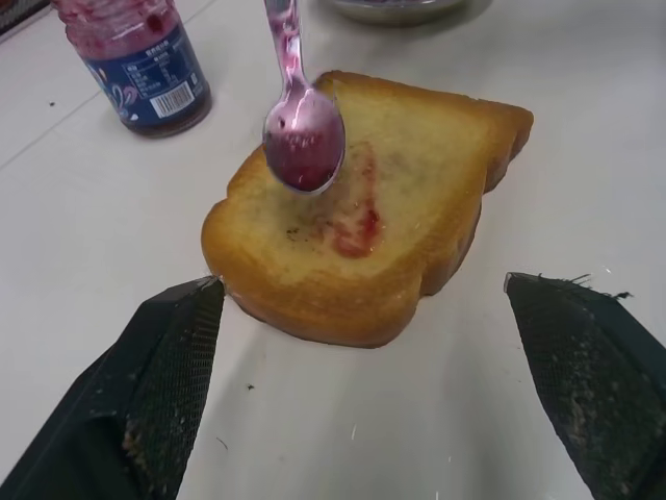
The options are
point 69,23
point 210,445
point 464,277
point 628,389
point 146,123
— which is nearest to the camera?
point 628,389

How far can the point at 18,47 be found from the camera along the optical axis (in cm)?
35.5

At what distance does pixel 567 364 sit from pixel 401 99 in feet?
0.528

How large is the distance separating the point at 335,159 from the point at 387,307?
0.054 meters

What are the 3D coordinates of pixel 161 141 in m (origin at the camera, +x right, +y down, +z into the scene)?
(-0.102, -0.066, 0.247)

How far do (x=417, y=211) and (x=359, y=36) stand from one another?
0.589ft

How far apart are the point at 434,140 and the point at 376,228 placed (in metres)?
0.055

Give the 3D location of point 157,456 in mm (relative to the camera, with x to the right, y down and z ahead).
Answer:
(-28, 33, 65)

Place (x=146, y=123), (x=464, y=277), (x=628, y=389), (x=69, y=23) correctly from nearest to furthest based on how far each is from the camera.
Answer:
(x=628, y=389), (x=464, y=277), (x=69, y=23), (x=146, y=123)

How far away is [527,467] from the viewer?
0.404 feet

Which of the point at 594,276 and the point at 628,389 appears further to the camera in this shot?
the point at 594,276

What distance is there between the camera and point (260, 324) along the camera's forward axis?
166 millimetres

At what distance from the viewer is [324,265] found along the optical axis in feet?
0.506

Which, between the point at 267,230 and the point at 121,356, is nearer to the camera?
the point at 121,356

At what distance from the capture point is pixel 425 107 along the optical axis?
0.197 metres

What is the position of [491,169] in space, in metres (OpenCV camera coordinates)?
(0.069, -0.035, 0.178)

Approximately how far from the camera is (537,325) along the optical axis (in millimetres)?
86

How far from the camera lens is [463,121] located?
18.7 centimetres

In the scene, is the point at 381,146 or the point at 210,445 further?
the point at 381,146

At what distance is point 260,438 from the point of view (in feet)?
0.458

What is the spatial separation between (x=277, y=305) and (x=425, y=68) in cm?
18.3

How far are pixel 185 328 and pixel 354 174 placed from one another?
118mm

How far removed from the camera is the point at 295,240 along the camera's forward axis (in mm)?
163
